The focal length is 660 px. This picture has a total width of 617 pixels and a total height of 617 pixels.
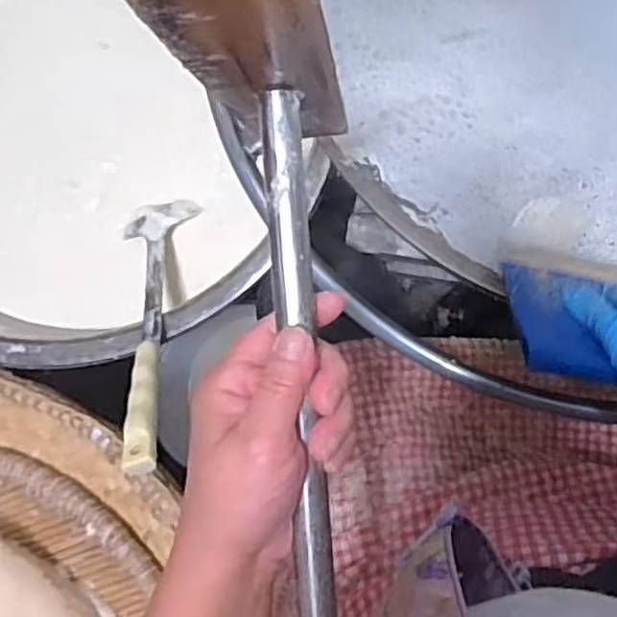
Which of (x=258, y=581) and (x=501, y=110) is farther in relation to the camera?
(x=501, y=110)

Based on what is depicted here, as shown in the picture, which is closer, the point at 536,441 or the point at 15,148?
the point at 536,441

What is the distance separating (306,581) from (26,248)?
0.596 meters

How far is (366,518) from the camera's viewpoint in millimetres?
516

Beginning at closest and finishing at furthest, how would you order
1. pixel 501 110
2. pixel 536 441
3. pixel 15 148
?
1. pixel 501 110
2. pixel 536 441
3. pixel 15 148

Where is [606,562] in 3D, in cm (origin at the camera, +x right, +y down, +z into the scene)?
(17.6, 14.8, 36.5)

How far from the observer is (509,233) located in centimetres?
46.0

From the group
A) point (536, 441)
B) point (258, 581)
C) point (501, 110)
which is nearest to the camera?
point (258, 581)

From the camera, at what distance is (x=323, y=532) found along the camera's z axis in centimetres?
33.1

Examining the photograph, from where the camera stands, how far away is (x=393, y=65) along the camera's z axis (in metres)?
0.490

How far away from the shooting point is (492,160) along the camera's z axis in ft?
1.534

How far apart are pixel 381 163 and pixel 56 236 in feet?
1.480

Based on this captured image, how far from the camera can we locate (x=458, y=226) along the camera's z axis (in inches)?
18.47

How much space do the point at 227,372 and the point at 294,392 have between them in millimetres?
36

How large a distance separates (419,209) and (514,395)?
0.159 m

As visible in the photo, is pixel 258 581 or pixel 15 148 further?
pixel 15 148

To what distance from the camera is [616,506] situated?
48.9cm

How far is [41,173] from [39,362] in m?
0.232

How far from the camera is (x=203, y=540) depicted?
30.4 centimetres

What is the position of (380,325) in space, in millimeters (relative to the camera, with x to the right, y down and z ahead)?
(60, 11, 509)

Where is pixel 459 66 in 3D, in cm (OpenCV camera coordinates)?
(11.6, -18.4, 48.0)

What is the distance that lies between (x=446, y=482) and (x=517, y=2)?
0.380 metres

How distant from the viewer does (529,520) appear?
0.449 metres
